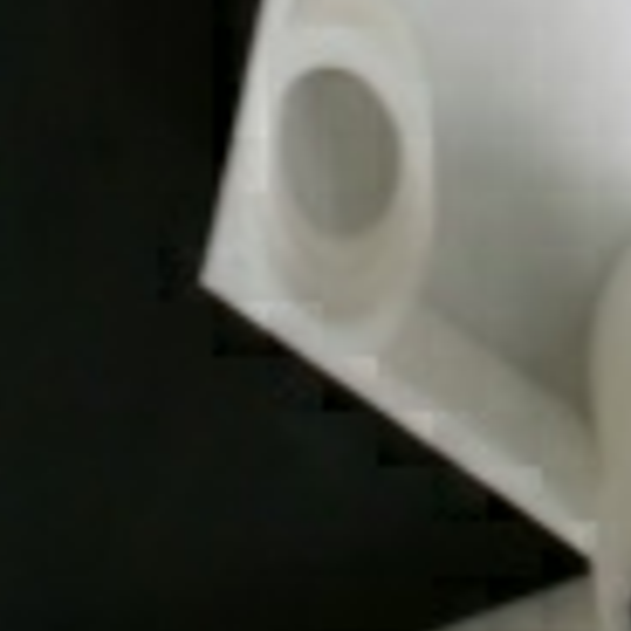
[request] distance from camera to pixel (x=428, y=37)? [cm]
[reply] 19.5 centimeters from the camera.
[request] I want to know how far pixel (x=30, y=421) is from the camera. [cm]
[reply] 22.1 centimeters or so.
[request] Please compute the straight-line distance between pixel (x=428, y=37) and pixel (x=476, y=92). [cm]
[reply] About 1.1 centimeters apart.
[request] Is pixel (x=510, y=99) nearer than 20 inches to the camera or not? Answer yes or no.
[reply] Yes
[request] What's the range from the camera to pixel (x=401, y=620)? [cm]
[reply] I'd say 22.3 centimeters.
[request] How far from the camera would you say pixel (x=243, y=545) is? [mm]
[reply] 223 millimeters from the camera.
